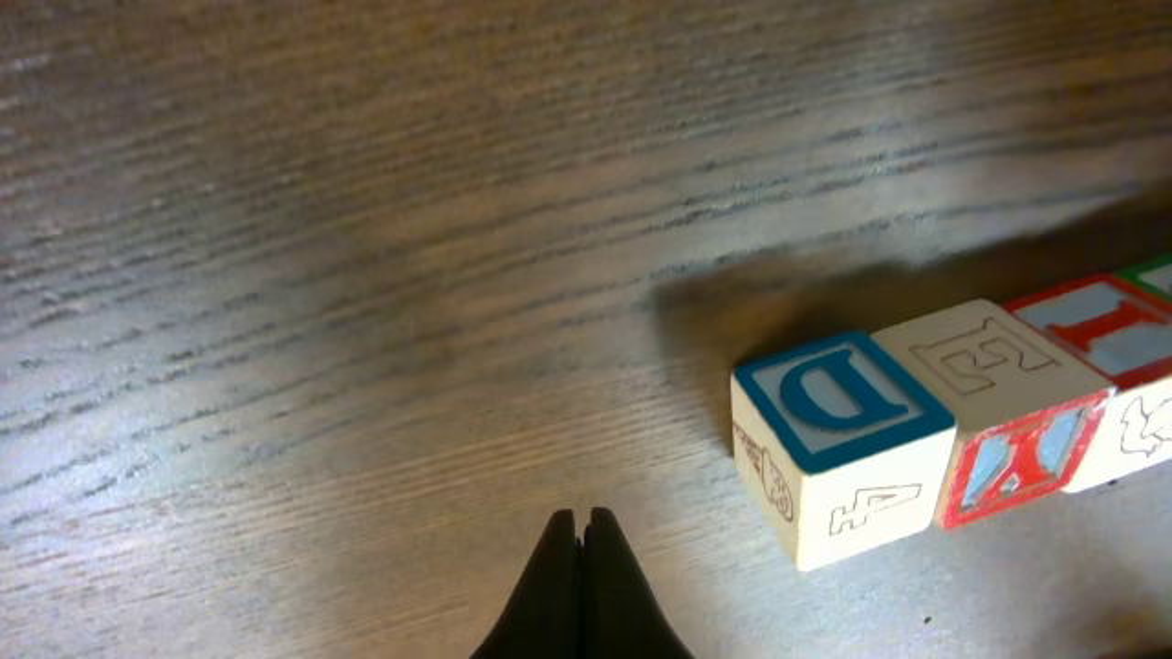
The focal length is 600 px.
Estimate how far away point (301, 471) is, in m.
0.110
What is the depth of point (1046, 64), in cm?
9.9
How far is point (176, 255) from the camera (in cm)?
8.3
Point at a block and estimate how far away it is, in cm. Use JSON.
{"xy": [845, 431], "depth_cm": 10.4}
